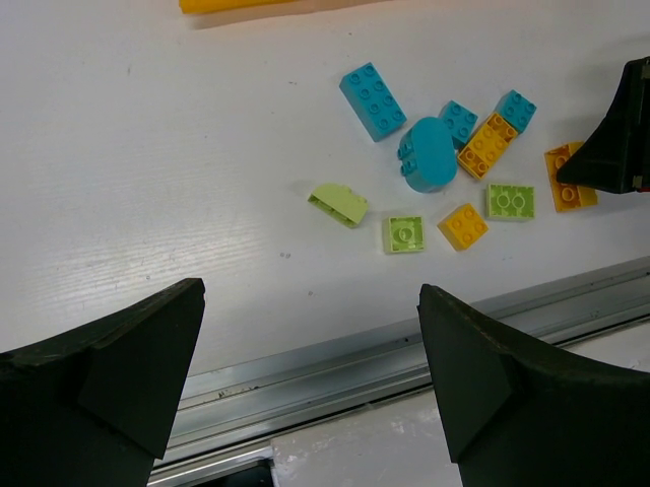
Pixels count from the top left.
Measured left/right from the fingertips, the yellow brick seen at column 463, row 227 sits 132 millimetres to the right.
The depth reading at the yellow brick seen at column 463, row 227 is 366 millimetres.
